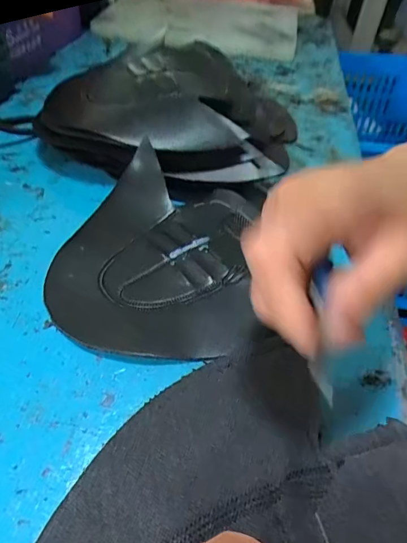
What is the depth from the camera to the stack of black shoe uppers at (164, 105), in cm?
41.8
